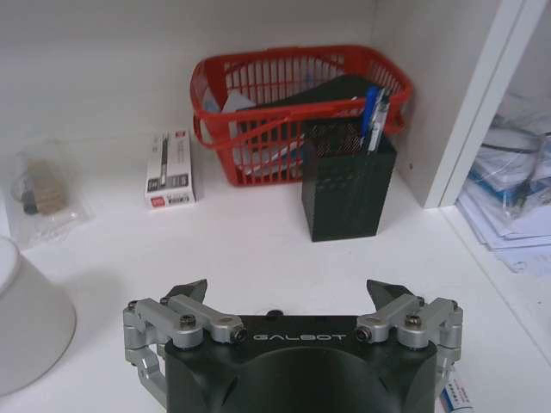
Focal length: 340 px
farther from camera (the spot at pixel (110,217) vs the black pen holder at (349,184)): the spot at pixel (110,217)
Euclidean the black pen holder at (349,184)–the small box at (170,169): 237 mm
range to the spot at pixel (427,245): 359 mm
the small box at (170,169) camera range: 435 mm
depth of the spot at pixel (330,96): 441 mm
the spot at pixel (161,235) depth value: 384 mm
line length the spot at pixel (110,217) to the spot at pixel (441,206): 396 mm
